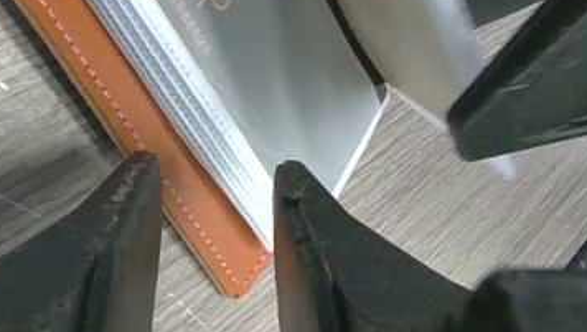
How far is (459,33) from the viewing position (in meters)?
0.159

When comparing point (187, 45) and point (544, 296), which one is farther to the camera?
point (187, 45)

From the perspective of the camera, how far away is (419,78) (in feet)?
0.595

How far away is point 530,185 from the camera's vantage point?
311mm

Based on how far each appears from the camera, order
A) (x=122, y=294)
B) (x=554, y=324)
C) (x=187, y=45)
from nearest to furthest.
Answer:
(x=554, y=324) → (x=122, y=294) → (x=187, y=45)

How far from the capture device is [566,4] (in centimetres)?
12.9

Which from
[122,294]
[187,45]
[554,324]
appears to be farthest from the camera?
[187,45]

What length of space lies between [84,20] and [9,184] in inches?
1.39

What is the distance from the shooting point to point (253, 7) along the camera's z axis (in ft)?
0.524

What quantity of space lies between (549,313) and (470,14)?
0.489 ft

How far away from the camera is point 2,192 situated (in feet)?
0.444

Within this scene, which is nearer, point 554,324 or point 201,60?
point 554,324

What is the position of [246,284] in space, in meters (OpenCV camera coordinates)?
(-0.012, 0.029, 0.180)

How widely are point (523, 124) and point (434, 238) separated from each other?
117mm

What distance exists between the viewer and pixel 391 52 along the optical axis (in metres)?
0.183

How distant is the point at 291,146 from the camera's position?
17.4cm

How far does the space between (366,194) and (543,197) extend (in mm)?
128

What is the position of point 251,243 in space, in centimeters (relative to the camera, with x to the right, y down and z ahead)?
(-1.1, 1.8, 17.6)

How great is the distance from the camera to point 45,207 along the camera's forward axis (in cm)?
14.3

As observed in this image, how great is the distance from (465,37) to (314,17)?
3.8cm

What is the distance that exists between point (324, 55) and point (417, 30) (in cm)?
2.6

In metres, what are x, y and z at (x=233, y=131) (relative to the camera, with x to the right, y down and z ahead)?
(-0.014, -0.008, 0.160)
